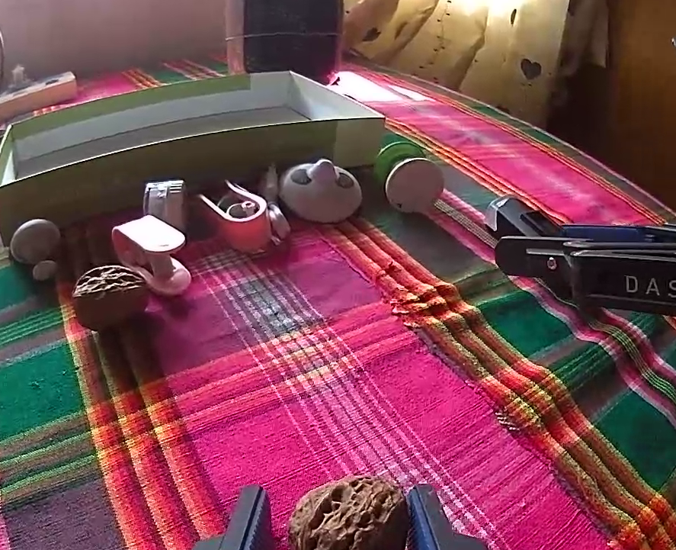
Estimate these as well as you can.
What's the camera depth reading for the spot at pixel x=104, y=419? 5.4 inches
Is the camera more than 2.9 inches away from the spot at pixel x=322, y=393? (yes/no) Yes
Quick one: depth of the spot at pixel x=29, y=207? 8.1 inches
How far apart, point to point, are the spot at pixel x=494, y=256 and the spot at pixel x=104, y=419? 7.8 inches
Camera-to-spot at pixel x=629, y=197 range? 14.4 inches
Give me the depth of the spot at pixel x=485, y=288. 8.4 inches
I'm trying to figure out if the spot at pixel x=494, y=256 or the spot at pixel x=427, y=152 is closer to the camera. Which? The spot at pixel x=494, y=256
